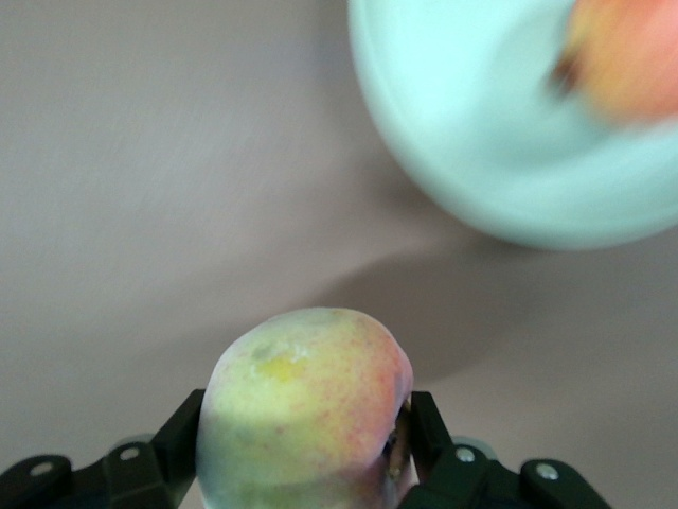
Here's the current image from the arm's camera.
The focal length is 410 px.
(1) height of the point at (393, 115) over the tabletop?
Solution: Its height is 0.7 in.
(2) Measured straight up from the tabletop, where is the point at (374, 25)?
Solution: It's 0.7 in up.
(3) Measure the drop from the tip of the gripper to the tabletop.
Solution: I'd estimate 3.2 in.
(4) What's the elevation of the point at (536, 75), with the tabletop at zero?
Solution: Its height is 0.0 in.
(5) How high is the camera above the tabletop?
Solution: The camera is at 9.0 in.
